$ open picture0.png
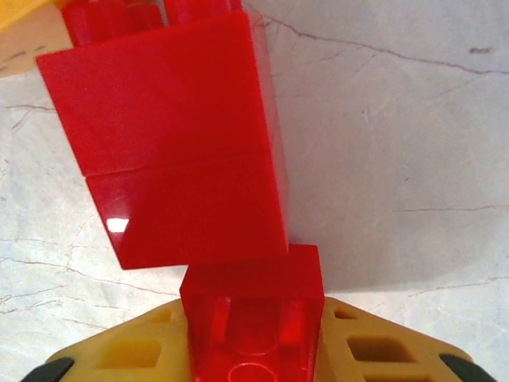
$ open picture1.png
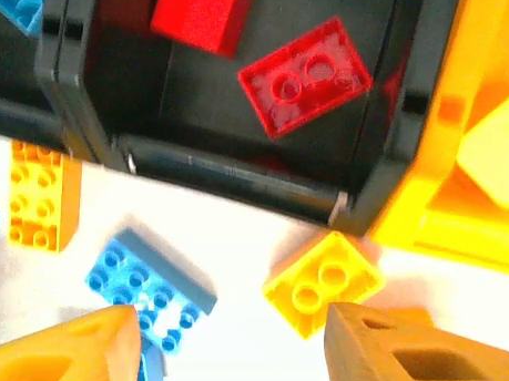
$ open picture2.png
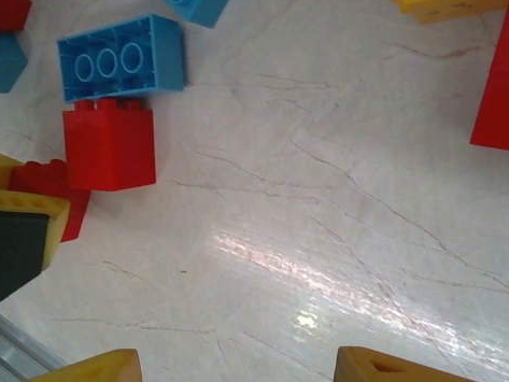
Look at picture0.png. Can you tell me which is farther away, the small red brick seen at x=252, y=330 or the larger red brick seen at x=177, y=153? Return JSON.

{"result": "small red brick"}

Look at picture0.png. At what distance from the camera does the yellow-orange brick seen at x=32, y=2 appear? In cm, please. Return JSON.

{"result_cm": 4.4}

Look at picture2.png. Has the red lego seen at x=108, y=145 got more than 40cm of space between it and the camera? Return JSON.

{"result": false}

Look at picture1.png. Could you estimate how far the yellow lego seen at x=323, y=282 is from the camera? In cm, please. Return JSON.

{"result_cm": 20.3}

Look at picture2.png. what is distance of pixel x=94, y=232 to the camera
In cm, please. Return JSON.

{"result_cm": 25.2}

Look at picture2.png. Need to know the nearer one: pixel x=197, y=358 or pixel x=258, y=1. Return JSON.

{"result": "pixel x=258, y=1"}

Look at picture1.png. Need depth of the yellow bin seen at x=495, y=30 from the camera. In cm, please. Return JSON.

{"result_cm": 12.0}

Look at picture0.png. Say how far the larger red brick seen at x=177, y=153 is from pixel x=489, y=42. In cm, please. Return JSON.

{"result_cm": 6.6}

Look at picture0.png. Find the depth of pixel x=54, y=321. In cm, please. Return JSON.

{"result_cm": 12.0}

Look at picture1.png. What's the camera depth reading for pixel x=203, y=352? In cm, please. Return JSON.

{"result_cm": 24.5}

